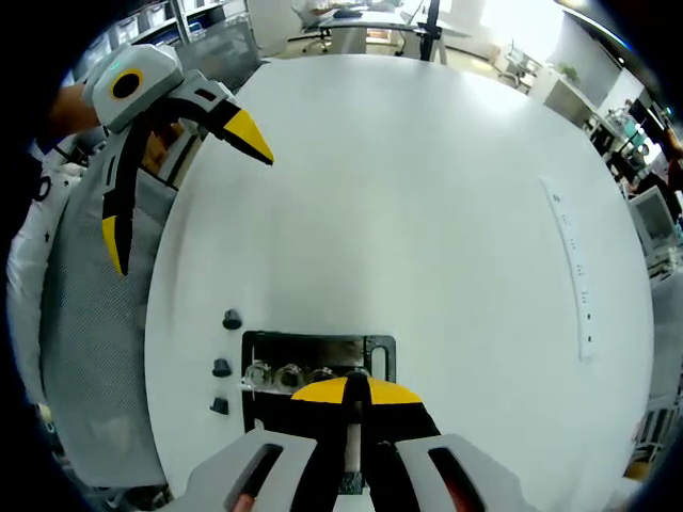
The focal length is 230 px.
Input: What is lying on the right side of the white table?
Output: A long white strip with small dark marks
Input: What's the as-the-crow-flies distance from the spot at x=171, y=360 to the point at pixel x=318, y=348, in metres? Round it. Reply in plain English.
Output: My estimate is 0.19 m.
Input: Find the depth of the point at pixel x=318, y=348. Report lengths in metres. Round it. Reply in plain English.
Output: Around 0.15 m.
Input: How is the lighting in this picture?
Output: Bright, with a washed-out patch near the top right
Input: Please determine how far apart the spot at x=276, y=310 and the spot at x=505, y=433 are. Report lengths in metres. Round it. Reply in plain English.
Output: The distance is about 0.28 m.
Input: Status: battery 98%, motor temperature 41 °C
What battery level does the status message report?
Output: 98%
Input: What's the z-distance of the spot at x=505, y=433 from the camera, in metres? Round it. Reply in plain English.
Output: Estimated at 0.16 m.
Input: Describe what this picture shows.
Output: A wide-angle view of a white table in an office-like room, with two yellow-tipped grippers, a black rack holding small clear containers, and three small dark pieces beside it.
